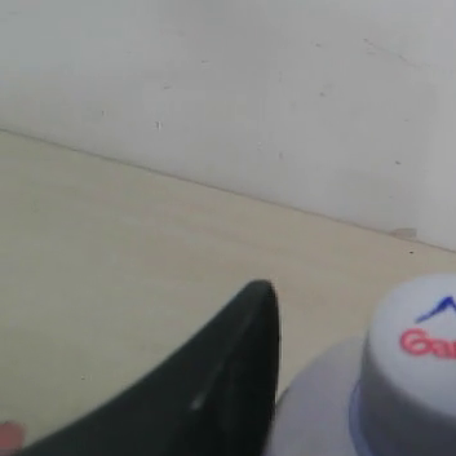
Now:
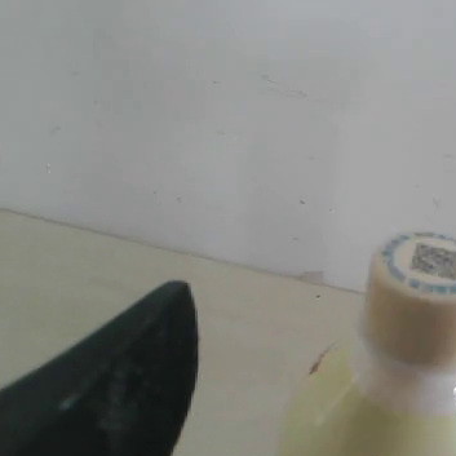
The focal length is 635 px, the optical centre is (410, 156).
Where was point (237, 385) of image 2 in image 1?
[342, 333]
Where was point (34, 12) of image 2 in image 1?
out of view
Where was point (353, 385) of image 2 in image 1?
out of view
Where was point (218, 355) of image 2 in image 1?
[323, 304]
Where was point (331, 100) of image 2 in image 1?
[431, 63]
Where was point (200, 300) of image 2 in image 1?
[302, 251]
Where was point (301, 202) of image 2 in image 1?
[397, 161]
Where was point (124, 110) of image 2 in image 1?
[231, 69]
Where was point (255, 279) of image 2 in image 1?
[350, 234]
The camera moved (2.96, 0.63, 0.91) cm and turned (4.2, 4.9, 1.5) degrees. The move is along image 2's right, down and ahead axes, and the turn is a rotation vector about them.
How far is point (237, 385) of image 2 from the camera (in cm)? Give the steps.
In image 1: (342, 333)
Lens distortion: small
Corrected for the turn = (342, 333) rotated by (-4.2, -4.9, -1.5) degrees = (290, 390)
Disparity in x = 290 - 237 = 53 px
Pixels from centre = 290 - 410 = -120 px
Depth = (focal length * move right - pixels from centre * move ahead) / disparity = (635 * 2.96 - (-120) * 0.91) / 53 = (1879.6 - (-109.2)) / 53 = 1988.8 / 53 = 37.5 cm
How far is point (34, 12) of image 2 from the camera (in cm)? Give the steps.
In image 1: out of view, so can't triangulate
Depth by eye ~ 45.4 cm
